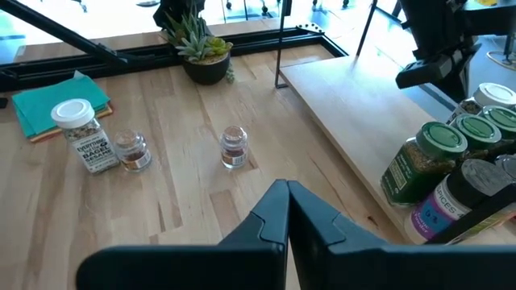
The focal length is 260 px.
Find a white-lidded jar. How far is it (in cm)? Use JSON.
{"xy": [72, 113], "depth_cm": 31.9}
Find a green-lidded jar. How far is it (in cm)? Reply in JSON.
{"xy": [429, 153], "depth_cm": 26.2}
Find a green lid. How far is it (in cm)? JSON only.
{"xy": [441, 141], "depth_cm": 26.0}
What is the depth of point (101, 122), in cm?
46.0
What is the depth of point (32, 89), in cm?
48.0
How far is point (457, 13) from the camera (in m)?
0.314
